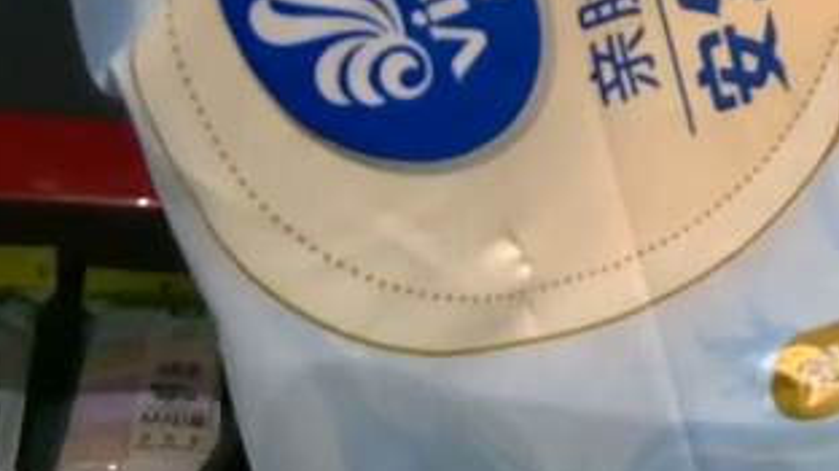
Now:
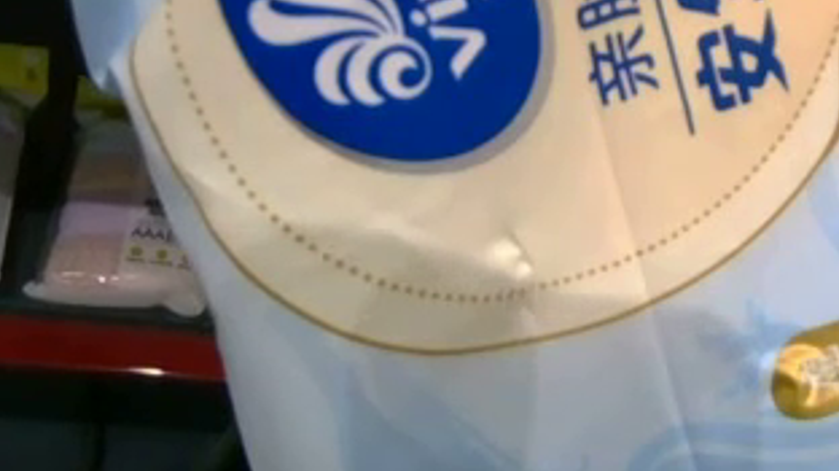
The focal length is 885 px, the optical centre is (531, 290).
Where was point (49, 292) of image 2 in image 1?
out of view
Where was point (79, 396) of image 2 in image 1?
out of view
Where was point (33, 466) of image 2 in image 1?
out of view
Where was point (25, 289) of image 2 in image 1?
out of view
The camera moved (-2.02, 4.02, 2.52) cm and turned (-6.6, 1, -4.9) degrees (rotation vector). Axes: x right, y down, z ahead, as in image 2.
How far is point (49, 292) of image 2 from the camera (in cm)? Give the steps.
In image 1: out of view, so can't triangulate
Depth ≈ 66.9 cm
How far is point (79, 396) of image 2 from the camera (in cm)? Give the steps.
In image 1: out of view, so can't triangulate
Depth ≈ 103.1 cm
